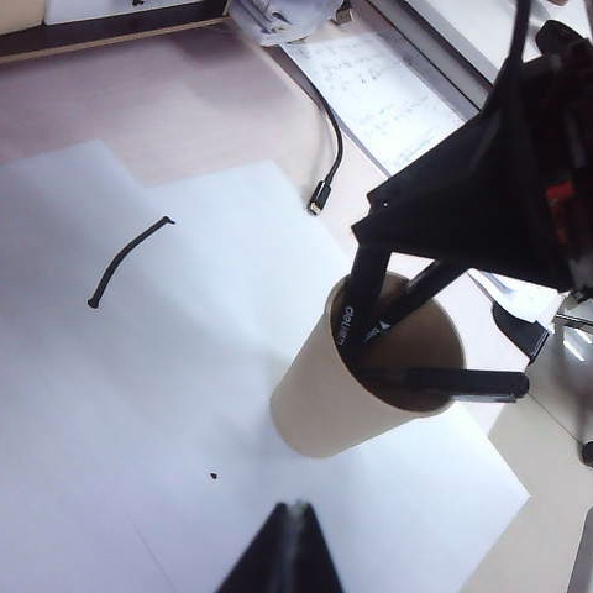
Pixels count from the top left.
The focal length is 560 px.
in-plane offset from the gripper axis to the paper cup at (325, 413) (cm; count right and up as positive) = [-0.4, -9.7]
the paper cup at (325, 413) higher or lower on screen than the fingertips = higher
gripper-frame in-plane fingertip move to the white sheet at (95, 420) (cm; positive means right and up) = [-11.2, -9.9]
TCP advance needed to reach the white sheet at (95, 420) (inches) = 5.4
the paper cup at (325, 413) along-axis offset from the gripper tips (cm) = 14.0
